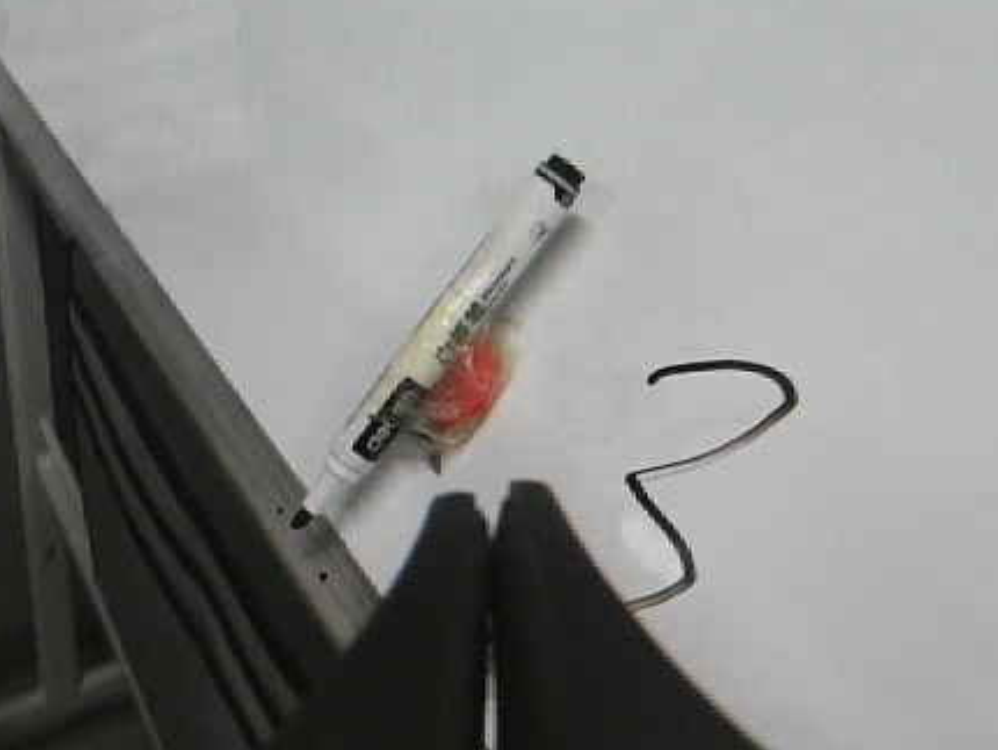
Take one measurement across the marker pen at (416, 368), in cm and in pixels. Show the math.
Physical size ≈ 13.7 cm
Opposite edges: (297, 525), (571, 165)
Apparent size = √((571 − 297)² + (525 − 165)²) = 452 px
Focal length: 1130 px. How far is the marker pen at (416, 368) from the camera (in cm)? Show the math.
Distance from the camera = focal length × physical size ÷ apparent size = 1130 × 13.7 ÷ 452 = 34.2 cm
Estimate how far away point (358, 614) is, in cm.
33.4
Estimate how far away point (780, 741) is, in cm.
25.8
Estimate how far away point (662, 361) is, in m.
0.318
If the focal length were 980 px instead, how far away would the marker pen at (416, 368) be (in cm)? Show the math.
Distance from the camera = focal length × physical size ÷ apparent size = 980 × 13.7 ÷ 452 = 29.7 cm
